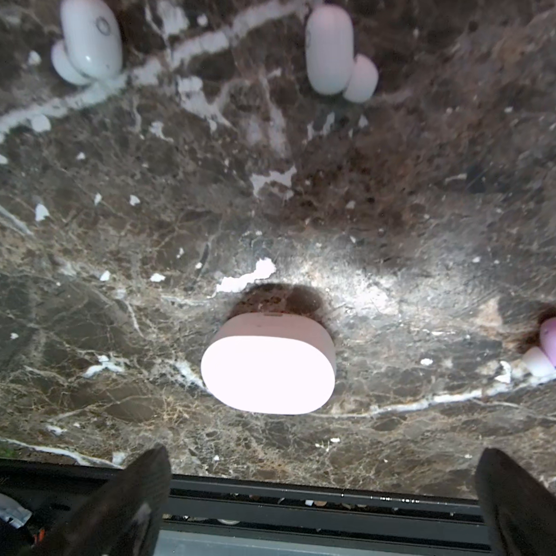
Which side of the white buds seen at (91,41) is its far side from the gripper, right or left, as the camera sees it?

Left

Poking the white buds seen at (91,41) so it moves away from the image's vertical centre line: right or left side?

Right

